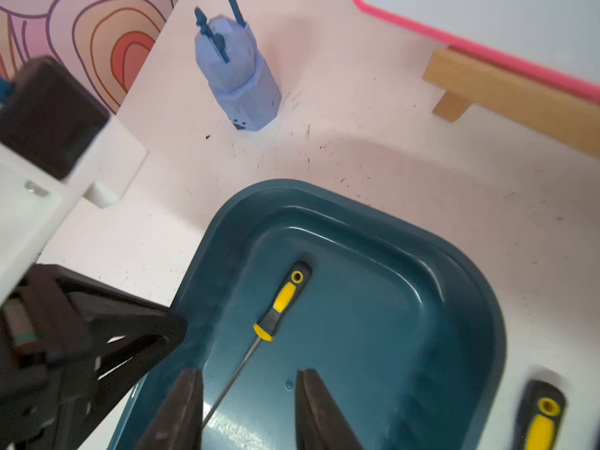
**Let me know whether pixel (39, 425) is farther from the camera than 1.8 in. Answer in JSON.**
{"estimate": true}

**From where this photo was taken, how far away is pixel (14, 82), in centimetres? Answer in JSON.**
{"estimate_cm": 8.1}

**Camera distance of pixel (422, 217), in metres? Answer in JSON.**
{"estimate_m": 0.243}

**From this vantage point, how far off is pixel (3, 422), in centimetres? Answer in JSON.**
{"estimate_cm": 7.8}

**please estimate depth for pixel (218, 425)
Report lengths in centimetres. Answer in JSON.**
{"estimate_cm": 23.1}

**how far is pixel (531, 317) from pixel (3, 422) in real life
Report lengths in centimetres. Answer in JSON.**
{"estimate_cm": 27.5}

